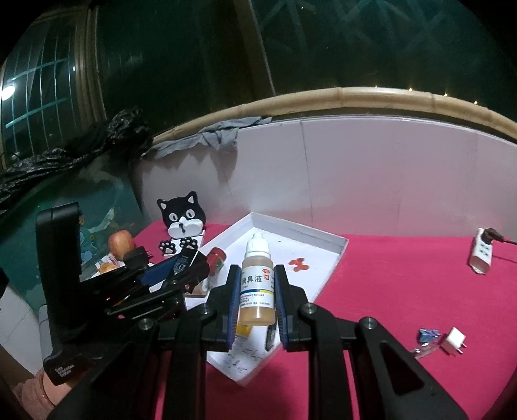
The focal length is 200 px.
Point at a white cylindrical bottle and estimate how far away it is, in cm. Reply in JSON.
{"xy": [257, 282], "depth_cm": 10.7}
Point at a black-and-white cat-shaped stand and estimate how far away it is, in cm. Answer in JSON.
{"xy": [184, 216], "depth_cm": 50.6}
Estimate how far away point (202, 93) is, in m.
0.48
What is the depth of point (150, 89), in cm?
53.3
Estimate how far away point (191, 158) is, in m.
0.48
